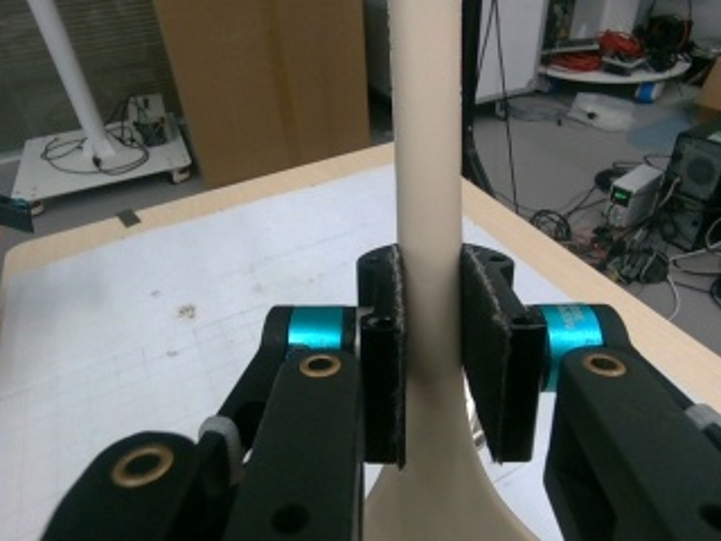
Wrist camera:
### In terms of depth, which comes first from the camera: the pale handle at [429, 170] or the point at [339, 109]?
pale handle at [429, 170]

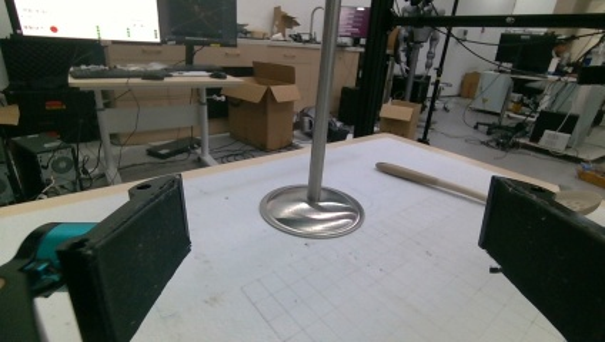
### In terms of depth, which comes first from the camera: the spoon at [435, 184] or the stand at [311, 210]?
stand

